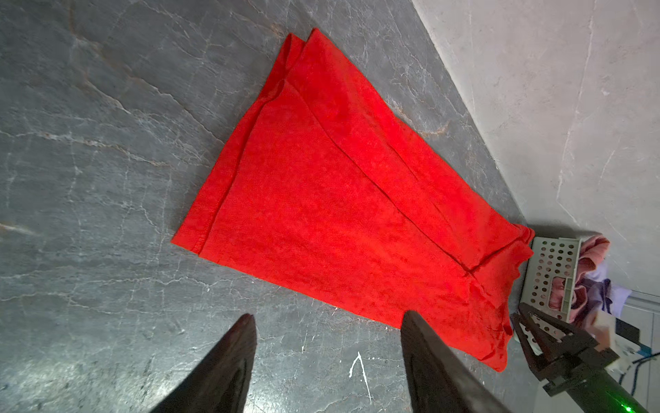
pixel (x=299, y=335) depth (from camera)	217 mm
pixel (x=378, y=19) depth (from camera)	260 mm
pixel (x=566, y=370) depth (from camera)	313 mm
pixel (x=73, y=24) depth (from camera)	130 mm
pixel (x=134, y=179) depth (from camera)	147 mm
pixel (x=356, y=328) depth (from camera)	256 mm
